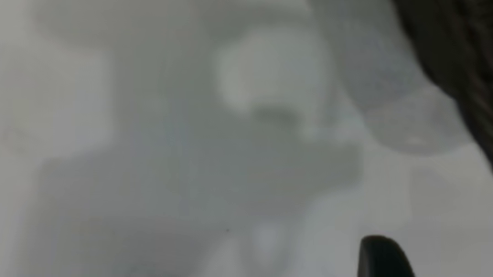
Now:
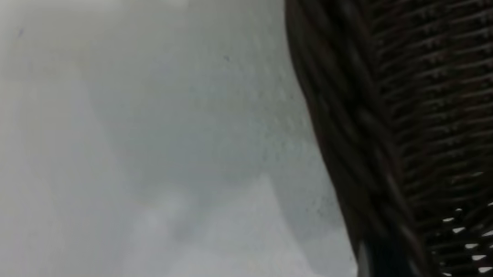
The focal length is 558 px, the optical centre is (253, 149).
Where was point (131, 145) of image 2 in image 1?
[219, 39]
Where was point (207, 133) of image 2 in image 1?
[279, 25]
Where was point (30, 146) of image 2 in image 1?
[142, 42]
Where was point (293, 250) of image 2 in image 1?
[360, 129]
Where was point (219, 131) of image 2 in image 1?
[289, 22]
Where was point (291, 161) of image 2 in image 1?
[350, 47]
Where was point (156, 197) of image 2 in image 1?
[242, 84]
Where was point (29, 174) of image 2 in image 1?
[141, 66]
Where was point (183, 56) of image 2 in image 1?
out of view
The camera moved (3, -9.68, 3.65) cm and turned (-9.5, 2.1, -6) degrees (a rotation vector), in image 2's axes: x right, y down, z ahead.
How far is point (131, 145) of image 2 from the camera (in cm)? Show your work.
Same point in image 1: (219, 39)
Lens distortion: small
Without the rotation = (219, 39) rotated by (9.5, -2.1, 6) degrees = (214, -66)
Parallax in y = -66 - 145 = -211 px
Pixels from centre = -66 - 149 = -215 px
Depth = (focal length × move down - pixels from centre × move ahead) / parallax = (558 × (-9.68) - (-215) × 3.65) / (-211) = (-5401.44 - (-784.75)) / (-211) = -4616.69 / (-211) = 21.9 cm
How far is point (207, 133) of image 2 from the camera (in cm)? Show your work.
Same point in image 1: (279, 25)
Lens distortion: small
Without the rotation = (279, 25) rotated by (9.5, -2.1, 6) degrees = (278, -74)
Parallax in y = -74 - 133 = -207 px
Pixels from centre = -74 - 149 = -223 px
Depth = (focal length × move down - pixels from centre × move ahead) / parallax = (558 × (-9.68) - (-223) × 3.65) / (-207) = (-5401.44 - (-813.95)) / (-207) = -4587.49 / (-207) = 22.2 cm
